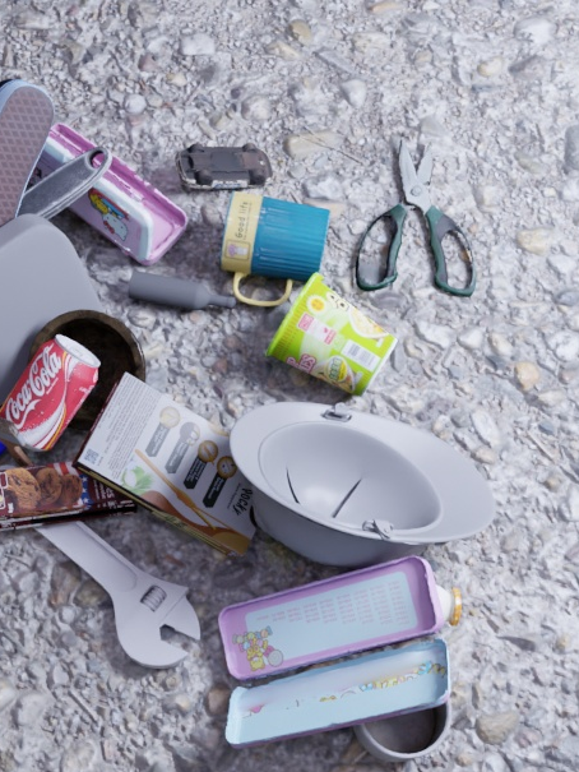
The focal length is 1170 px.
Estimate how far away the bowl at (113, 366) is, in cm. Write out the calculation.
Opposite edges: (47, 323), (94, 423)
True span ≈ 11.3 cm
Span in pixels = √((94 − 47)² + (423 − 323)²) = 110 px
Distance = focal length × true span / span in pixels = 1170 × 11.3 / 110 = 120.2 cm
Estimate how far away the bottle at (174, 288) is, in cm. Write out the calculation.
Opposite edges: (127, 285), (235, 302)
True span ≈ 11.7 cm
Span in pixels = √((235 − 127)² + (302 − 285)²) = 109 px
Distance = focal length × true span / span in pixels = 1170 × 11.7 / 109 = 125.6 cm
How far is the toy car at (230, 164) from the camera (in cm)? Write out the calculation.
Opposite edges: (177, 167), (271, 167)
True span ≈ 10.3 cm
Span in pixels = 271 − 177 = 94 px
Distance = focal length × true span / span in pixels = 1170 × 10.3 / 94 = 128.2 cm
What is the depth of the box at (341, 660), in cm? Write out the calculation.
Opposite edges: (226, 665), (460, 616)
True span ≈ 21.6 cm
Span in pixels = √((460 − 226)² + (665 − 616)²) = 239 px
Distance = focal length × true span / span in pixels = 1170 × 21.6 / 239 = 105.7 cm
